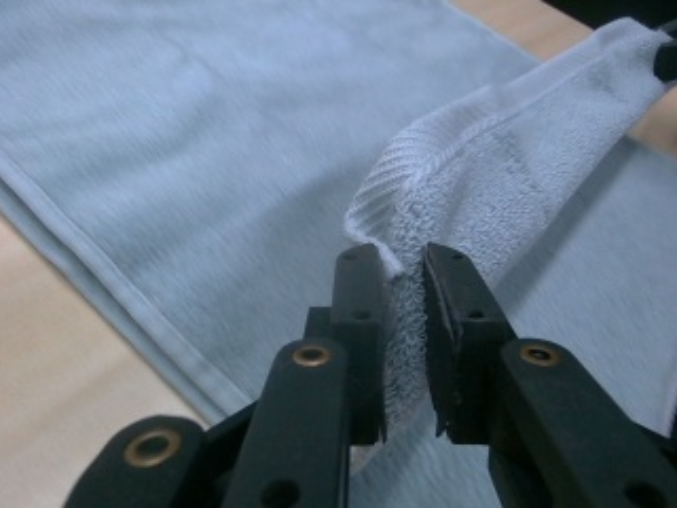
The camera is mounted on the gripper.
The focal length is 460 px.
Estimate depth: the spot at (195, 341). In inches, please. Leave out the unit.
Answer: 6.3
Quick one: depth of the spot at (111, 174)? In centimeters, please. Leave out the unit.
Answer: 19.4
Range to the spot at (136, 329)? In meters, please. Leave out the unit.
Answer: 0.157
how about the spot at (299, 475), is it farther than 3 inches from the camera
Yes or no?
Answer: No
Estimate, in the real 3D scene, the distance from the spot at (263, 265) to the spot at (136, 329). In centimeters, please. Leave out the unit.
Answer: 5.2
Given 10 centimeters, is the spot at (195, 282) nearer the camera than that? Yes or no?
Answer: No
